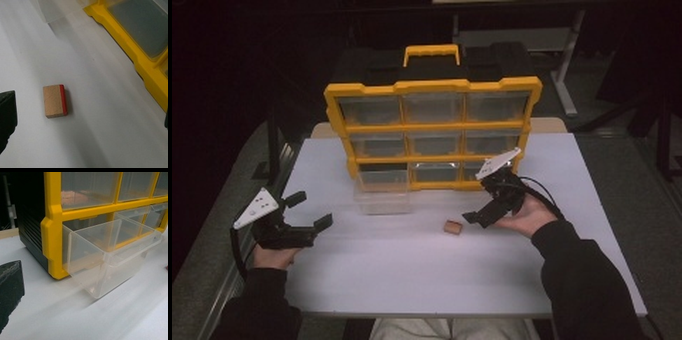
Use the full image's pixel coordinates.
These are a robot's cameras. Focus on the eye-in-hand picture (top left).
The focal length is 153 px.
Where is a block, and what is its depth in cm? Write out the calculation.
Location: (54, 101)
Opposite edges: (53, 85), (56, 116)
Span in pixels = √((56 − 53)² + (116 − 85)²) = 31 px
Actual span ≈ 3.7 cm
Depth = focal length × actual span ÷ span in pixels = 153 × 3.7 ÷ 31 = 18.3 cm
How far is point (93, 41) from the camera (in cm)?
22.5
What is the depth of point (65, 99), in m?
0.18
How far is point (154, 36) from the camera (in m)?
0.16
